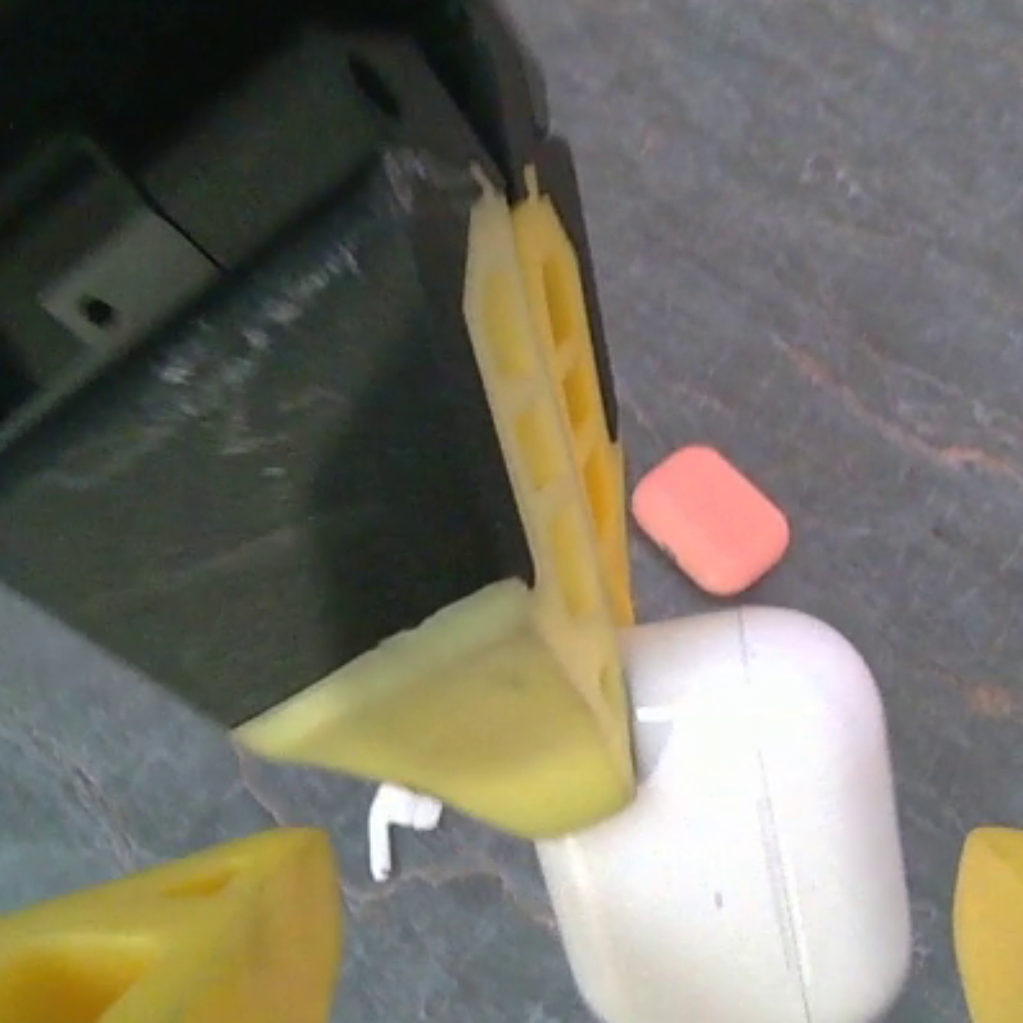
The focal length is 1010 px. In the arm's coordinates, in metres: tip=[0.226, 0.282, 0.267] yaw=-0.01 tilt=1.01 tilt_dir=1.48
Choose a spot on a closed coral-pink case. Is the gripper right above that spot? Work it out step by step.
Closed coral-pink case: pixel (713, 517)
Going straight down, the gripper lands at: (617, 928)
Offset right in the image ≈ 0.056 m
Offset up in the image ≈ 0.180 m
Image right, in the arm's axes = (cos(yaw), sin(yaw)) = (cos(-0.01), sin(-0.01)) = (1.000, -0.010)
Image up, in the arm's axes = (-sin(yaw), cos(yaw)) = (0.010, 1.000)
Move = offset right × image right + offset up × image up = 0.056 × (1.000, -0.010) + 0.180 × (0.010, 1.000) = (0.058, 0.179) m
New position = tip + move = (0.226, 0.282) + (0.058, 0.179) = (0.284, 0.461) m
Length of the move = √(0.058² + 0.179²) = 0.188 m
Lined up (within 0.02 m)? 0.188 ≥ 0.02, so no
